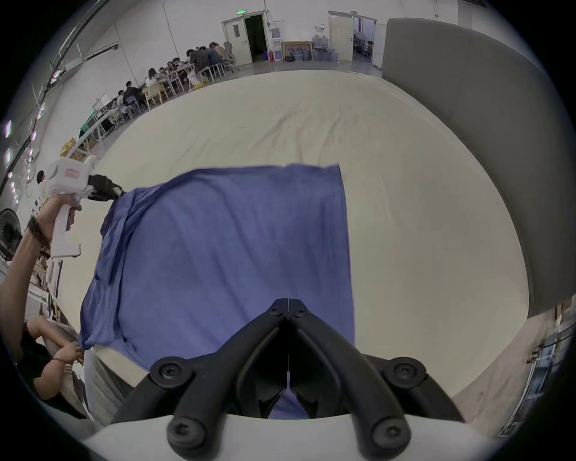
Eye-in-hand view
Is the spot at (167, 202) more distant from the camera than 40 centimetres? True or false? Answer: false
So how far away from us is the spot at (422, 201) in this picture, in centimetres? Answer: It's about 24.3 centimetres away.
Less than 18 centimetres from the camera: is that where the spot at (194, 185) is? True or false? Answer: false
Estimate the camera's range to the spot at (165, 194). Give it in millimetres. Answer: About 300 millimetres from the camera.
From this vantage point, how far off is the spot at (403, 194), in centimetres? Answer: Close to 25.2 centimetres.
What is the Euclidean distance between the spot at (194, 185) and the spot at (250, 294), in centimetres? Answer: Roughly 24.0 centimetres in a straight line.
